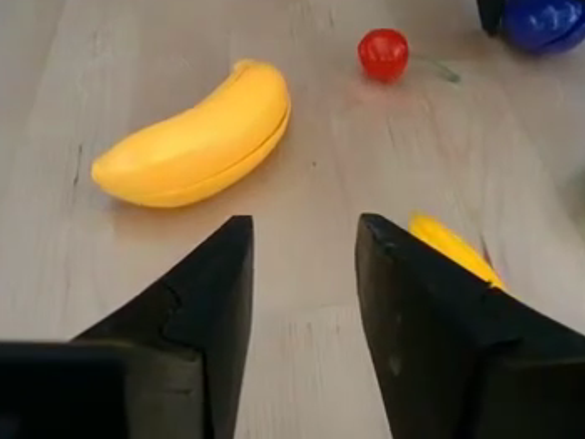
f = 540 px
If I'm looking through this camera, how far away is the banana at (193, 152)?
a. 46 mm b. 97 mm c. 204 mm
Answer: c.
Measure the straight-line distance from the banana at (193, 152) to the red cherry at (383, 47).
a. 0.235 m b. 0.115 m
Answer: b.
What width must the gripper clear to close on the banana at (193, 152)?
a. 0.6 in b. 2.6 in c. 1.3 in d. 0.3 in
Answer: c.
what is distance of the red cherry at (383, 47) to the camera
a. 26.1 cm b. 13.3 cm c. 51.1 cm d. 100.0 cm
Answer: a.
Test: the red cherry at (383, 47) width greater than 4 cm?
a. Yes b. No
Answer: b.
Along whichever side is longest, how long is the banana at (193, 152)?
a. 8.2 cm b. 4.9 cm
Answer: a.
